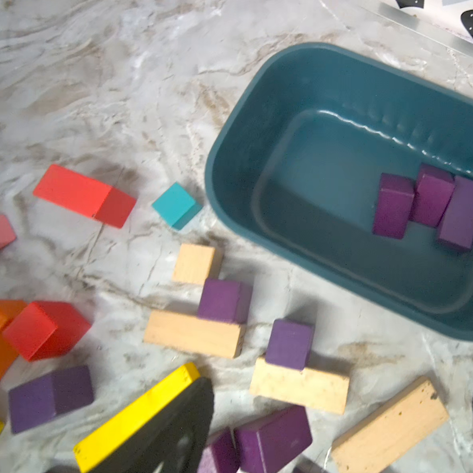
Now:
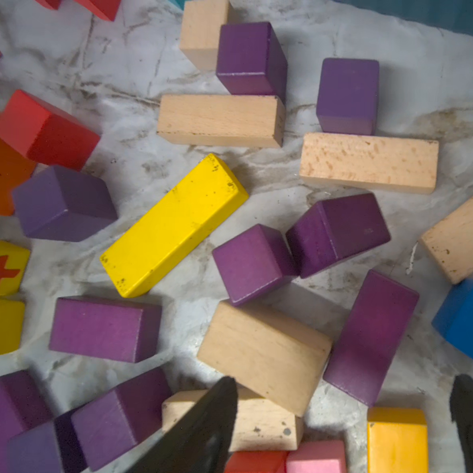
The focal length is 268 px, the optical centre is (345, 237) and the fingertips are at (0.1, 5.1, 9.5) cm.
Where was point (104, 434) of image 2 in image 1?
out of view
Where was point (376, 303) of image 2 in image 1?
out of view
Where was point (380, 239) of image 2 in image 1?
[304, 445]
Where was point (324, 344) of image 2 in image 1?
out of view
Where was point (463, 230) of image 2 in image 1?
[359, 451]
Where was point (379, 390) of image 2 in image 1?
out of view
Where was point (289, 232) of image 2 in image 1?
[236, 431]
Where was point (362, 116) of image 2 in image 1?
[297, 360]
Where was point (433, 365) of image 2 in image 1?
out of view
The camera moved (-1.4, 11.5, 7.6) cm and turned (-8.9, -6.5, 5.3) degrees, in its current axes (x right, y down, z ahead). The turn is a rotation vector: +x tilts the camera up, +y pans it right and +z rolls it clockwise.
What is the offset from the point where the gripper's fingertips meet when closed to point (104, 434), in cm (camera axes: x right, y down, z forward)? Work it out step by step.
Same point in image 1: out of view, so can't triangulate
Depth by eye ≈ 13.3 cm
Right of the camera ≈ -12.0 cm
Down from the camera ≈ 9.1 cm
Offset = (right, down, depth) - fingertips = (-12.0, 9.1, 13.3) - (0.1, 5.1, 9.5) = (-12.1, 4.0, 3.8) cm
Is that point where the fingertips would close? no
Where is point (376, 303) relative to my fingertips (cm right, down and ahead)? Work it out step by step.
Same point in image 1: out of view, so can't triangulate
Depth by eye ≈ 13.7 cm
Right of the camera ≈ 1.6 cm
Down from the camera ≈ 3.1 cm
Offset = (right, down, depth) - fingertips = (1.6, 3.1, 13.7) - (0.1, 5.1, 9.5) = (1.5, -2.0, 4.2) cm
Is that point where the fingertips would close? no
